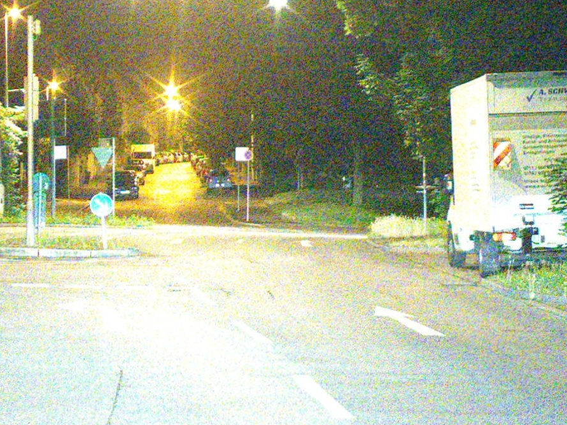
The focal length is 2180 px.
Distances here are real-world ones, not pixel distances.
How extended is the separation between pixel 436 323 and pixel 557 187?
8.52 metres

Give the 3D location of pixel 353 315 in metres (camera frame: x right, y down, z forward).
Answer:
(0.78, 1.15, 24.53)

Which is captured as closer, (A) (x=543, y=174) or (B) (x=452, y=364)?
(B) (x=452, y=364)

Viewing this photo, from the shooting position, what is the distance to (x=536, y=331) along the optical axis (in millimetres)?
22532

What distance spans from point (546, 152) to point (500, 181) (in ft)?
4.30

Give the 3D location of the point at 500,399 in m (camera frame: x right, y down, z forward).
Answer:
(1.53, 1.31, 15.50)

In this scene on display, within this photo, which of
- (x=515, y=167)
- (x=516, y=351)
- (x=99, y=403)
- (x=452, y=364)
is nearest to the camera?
(x=99, y=403)

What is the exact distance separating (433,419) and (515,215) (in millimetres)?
17783

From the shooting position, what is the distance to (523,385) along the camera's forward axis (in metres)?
16.5

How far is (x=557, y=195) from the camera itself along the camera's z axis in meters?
31.7

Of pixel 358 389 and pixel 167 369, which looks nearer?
pixel 358 389

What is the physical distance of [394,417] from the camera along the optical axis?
14.0m

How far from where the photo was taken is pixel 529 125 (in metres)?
31.7

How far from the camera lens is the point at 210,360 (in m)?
18.2

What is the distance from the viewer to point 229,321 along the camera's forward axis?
22.6 metres

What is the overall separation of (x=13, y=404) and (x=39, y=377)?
192 cm

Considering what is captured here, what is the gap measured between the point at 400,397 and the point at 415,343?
16.7 feet

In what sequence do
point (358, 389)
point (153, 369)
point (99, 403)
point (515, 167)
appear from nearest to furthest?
point (99, 403)
point (358, 389)
point (153, 369)
point (515, 167)

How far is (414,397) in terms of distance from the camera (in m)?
15.5

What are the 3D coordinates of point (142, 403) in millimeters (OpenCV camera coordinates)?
(-947, 1276, 14644)

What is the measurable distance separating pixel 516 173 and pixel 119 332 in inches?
472

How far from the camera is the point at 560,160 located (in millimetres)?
31669

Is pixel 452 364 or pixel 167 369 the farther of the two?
pixel 452 364
